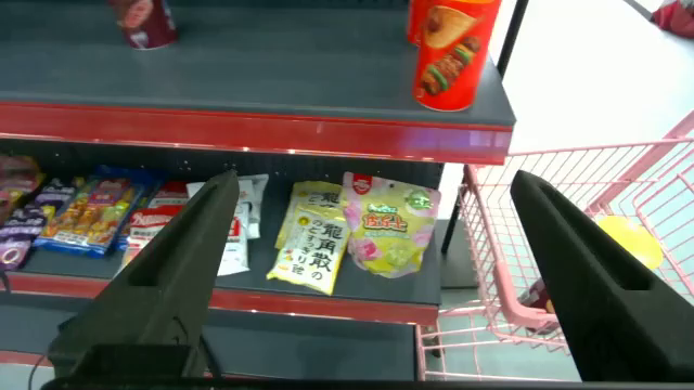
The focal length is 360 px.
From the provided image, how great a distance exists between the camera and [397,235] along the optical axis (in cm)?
62.4

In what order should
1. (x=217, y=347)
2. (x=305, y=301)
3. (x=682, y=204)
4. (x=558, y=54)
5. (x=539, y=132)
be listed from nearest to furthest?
(x=305, y=301) → (x=217, y=347) → (x=682, y=204) → (x=539, y=132) → (x=558, y=54)

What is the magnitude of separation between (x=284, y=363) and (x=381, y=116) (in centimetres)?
82.6

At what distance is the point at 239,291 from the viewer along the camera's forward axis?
68.2cm

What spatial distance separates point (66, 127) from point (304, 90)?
0.266 m

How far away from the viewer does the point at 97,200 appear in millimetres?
789

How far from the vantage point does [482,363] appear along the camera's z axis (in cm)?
106.3

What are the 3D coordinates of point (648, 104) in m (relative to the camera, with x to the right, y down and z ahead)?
(1.830, -0.565, 2.111)

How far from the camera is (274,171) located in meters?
0.835

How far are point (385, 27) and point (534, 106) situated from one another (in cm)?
194.5

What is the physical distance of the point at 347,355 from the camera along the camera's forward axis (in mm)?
969

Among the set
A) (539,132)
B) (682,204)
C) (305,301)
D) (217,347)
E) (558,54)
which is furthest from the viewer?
(558,54)

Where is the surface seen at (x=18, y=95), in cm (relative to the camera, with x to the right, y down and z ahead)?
(-35.8, -11.5, 39.7)

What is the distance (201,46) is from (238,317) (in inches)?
31.35

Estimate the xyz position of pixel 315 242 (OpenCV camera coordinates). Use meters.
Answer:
(-0.056, 0.088, 0.717)

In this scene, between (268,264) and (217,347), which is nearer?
(268,264)

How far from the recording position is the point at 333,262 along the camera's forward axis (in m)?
0.692

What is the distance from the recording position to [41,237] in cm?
73.8

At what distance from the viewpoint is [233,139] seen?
0.377 metres

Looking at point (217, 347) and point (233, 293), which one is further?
point (217, 347)

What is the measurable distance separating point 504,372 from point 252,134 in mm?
1065

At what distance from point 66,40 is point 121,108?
9.53 inches

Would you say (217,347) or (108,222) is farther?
(217,347)
